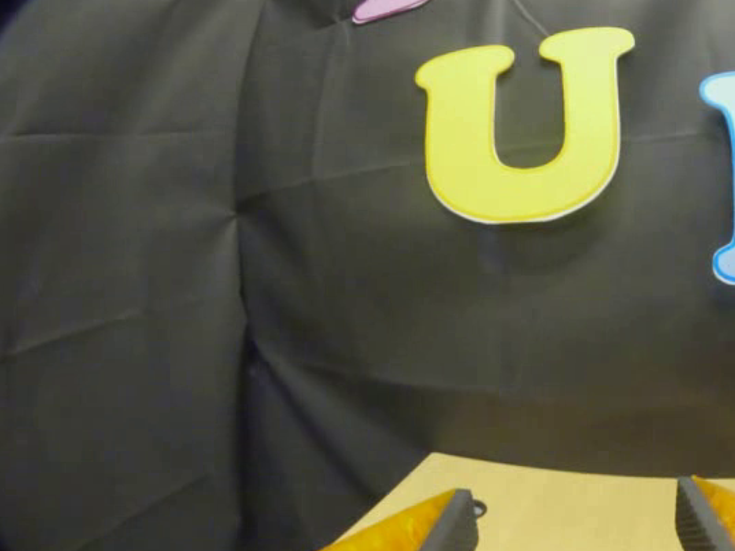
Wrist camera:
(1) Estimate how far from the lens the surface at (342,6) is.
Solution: 84.4 centimetres
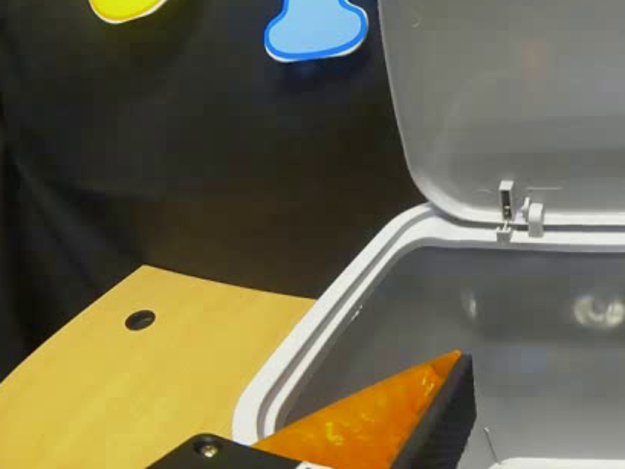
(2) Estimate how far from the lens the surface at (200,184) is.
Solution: 64.2 centimetres
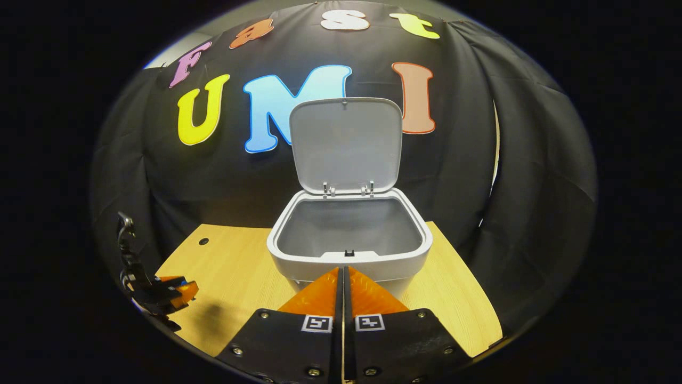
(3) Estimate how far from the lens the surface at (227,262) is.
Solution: 44.5 centimetres
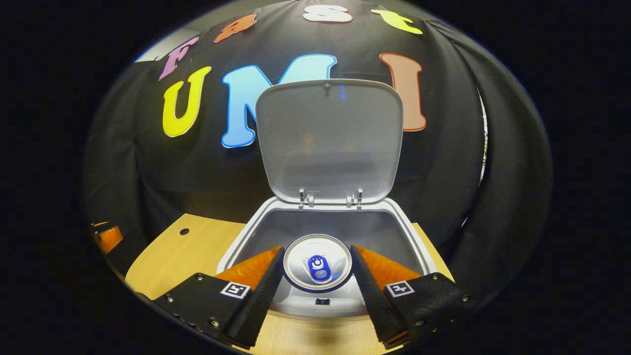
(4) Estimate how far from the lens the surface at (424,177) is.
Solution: 43.1 centimetres
